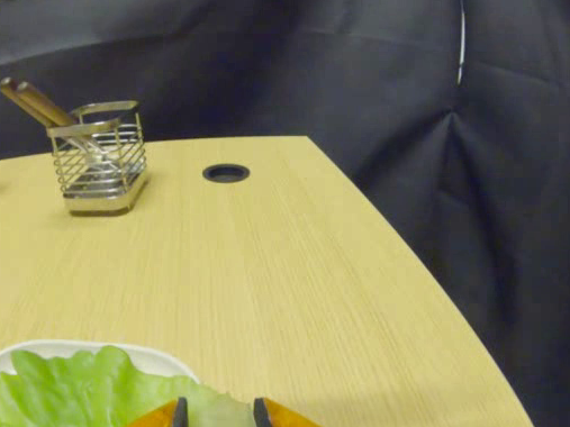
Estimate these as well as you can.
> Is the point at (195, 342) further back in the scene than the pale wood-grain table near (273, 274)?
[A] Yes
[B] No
B
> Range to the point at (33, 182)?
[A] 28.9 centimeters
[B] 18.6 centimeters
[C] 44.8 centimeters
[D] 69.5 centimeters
C
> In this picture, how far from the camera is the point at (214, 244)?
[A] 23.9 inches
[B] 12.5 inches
B
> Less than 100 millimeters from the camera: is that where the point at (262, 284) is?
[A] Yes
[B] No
B
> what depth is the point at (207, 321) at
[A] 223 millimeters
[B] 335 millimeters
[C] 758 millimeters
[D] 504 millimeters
A
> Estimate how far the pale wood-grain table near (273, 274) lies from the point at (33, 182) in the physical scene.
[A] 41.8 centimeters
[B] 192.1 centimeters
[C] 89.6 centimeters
A
